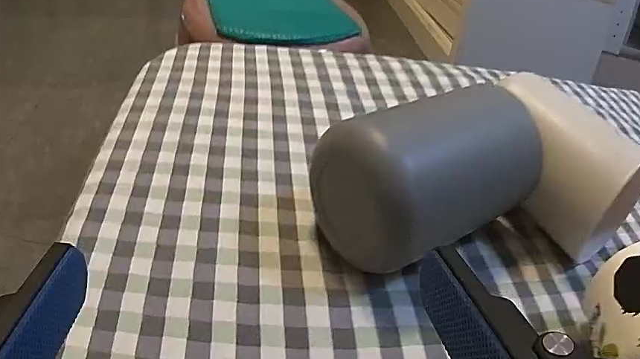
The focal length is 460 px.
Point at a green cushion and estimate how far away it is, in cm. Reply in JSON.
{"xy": [258, 6], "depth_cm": 60.8}
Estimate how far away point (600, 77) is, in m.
1.375
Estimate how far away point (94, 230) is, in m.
0.208
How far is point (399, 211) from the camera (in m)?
0.163
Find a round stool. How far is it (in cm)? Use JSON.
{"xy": [196, 26], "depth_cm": 56.9}
